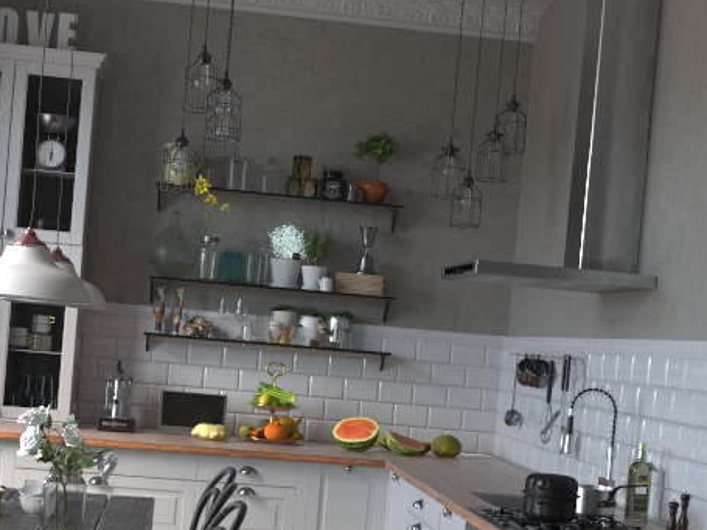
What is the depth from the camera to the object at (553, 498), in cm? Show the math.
Opposite edges: (523, 496), (578, 496)
Actual size across the line of sight ≈ 17.7 cm
Size in the image = 578 − 523 = 55 px
Focal length ≈ 1380 px
Depth = focal length × actual size / size in the image = 1380 × 17.7 / 55 = 444.1 cm
